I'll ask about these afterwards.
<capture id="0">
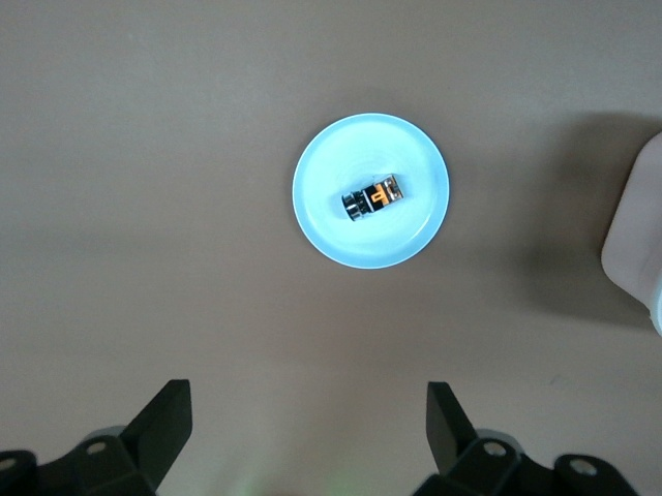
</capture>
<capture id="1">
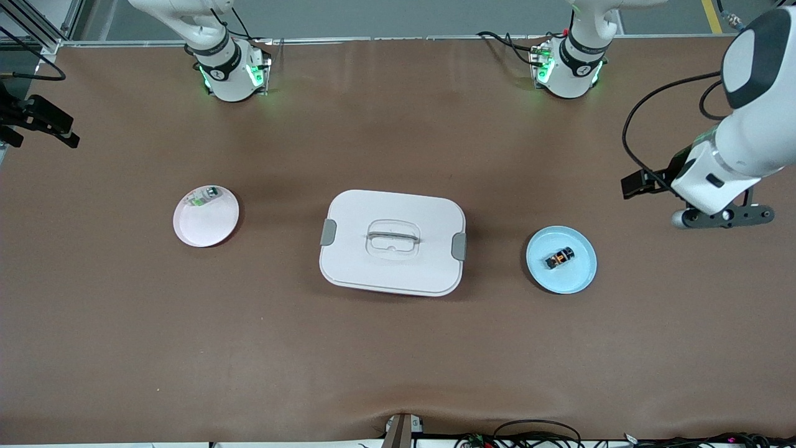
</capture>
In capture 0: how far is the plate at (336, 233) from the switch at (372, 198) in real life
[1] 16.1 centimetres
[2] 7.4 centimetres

[2]

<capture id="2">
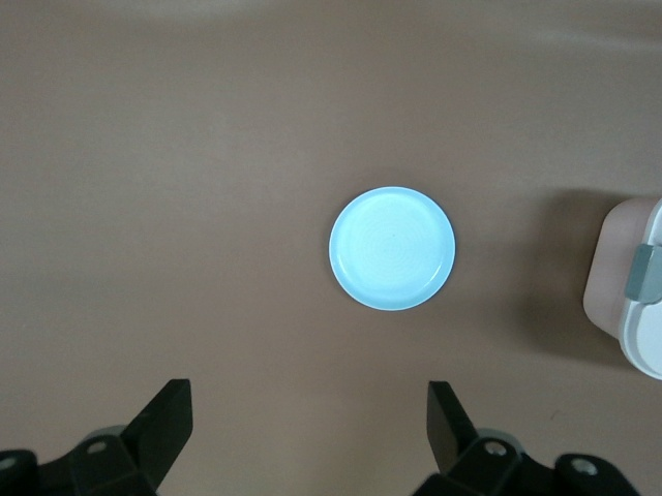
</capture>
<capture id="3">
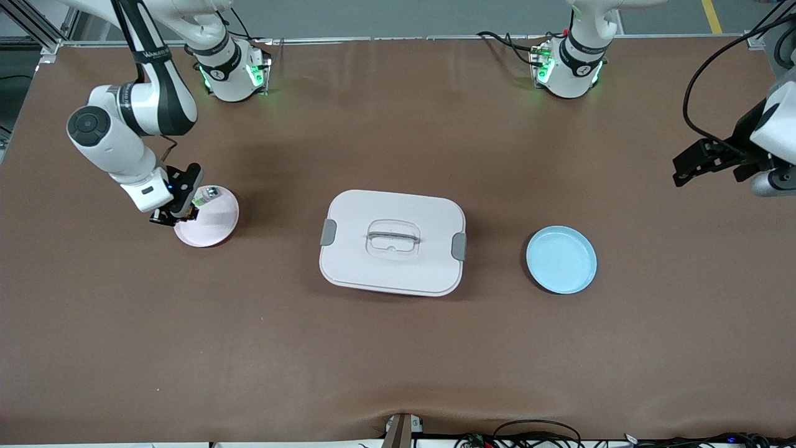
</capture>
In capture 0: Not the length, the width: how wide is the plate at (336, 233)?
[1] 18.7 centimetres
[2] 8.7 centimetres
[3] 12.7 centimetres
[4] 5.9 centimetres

[1]

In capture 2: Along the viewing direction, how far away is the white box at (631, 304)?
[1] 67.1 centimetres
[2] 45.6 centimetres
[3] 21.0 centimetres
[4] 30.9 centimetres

[2]

